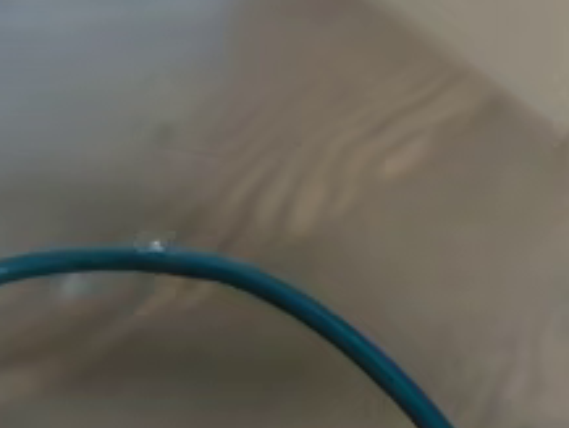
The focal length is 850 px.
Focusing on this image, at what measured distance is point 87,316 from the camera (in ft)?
1.43

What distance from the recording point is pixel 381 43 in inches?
32.58

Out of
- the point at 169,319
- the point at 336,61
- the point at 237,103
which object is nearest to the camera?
the point at 169,319

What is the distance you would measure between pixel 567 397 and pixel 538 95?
0.39 meters

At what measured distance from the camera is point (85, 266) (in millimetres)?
440

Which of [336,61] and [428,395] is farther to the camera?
[336,61]

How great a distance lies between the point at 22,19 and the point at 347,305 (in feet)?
1.00

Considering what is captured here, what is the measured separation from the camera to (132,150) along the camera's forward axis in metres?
0.55

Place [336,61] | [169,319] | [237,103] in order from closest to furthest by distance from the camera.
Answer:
1. [169,319]
2. [237,103]
3. [336,61]

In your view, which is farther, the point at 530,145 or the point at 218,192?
the point at 530,145

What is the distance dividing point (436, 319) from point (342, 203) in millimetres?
110

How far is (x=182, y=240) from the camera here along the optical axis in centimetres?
50.5

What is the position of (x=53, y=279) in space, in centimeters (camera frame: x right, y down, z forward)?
(-11.5, 3.4, 44.7)

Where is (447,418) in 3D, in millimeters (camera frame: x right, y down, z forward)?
(93, 116, 469)

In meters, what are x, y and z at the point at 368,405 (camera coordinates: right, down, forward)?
(0.046, 0.105, 0.457)

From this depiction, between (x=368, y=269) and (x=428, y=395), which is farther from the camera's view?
(x=368, y=269)

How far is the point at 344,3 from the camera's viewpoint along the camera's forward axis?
864 millimetres

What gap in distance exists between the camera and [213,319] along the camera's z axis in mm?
465

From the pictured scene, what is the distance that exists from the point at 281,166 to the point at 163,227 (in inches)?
4.85

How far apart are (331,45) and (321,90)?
0.295 feet

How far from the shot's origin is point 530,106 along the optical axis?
0.83 meters

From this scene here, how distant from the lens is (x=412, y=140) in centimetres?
70.4

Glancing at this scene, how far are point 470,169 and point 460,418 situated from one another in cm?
28.2
